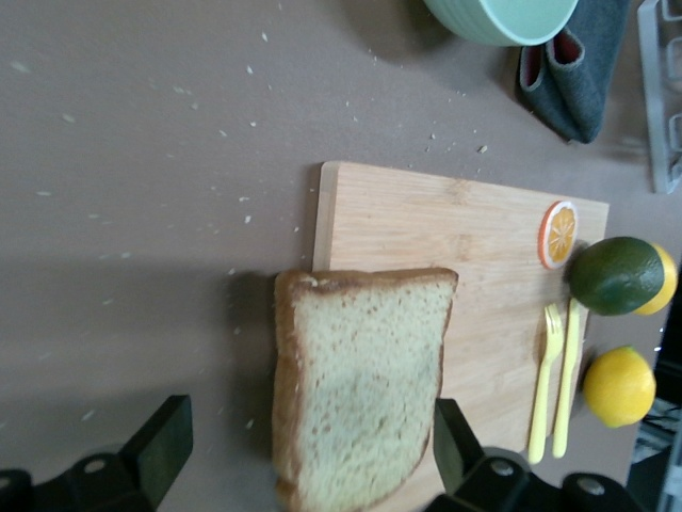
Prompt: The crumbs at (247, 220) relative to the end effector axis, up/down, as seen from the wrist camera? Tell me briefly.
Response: Around 7.3 cm up, I think.

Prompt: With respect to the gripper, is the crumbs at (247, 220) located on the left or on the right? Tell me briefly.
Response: Left for the crumbs at (247, 220).

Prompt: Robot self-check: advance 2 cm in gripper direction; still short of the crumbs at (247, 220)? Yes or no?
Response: Yes

